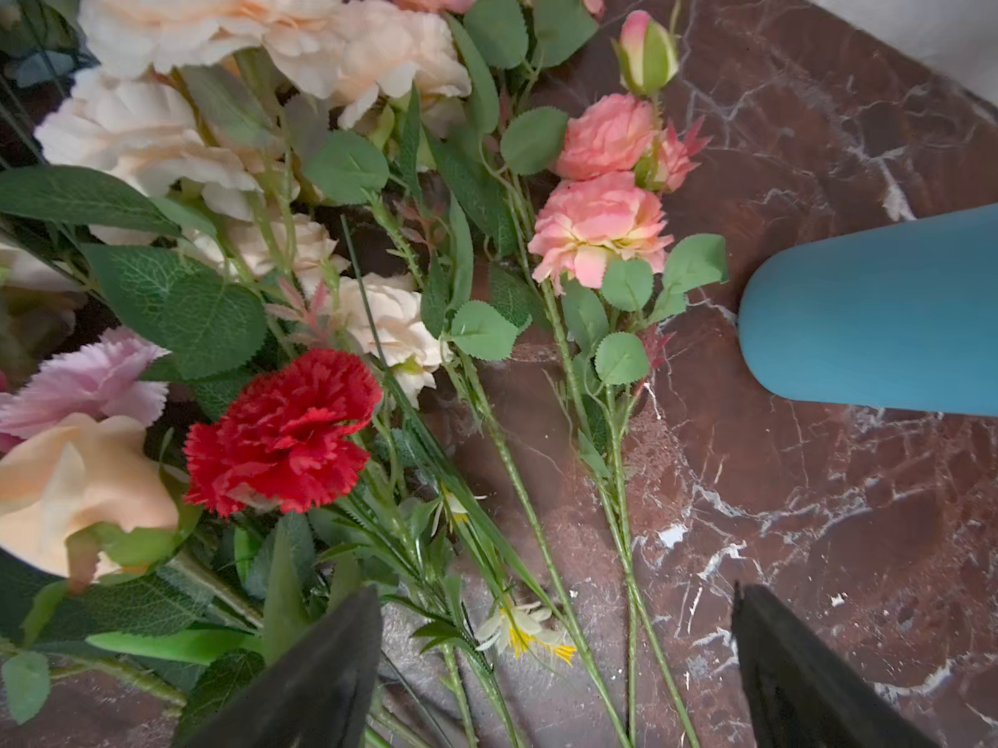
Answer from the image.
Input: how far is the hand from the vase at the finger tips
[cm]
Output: Something like 19.3 centimetres.
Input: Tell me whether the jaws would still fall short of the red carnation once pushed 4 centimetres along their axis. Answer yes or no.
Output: Yes
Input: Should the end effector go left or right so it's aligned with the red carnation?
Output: Hmm, left.
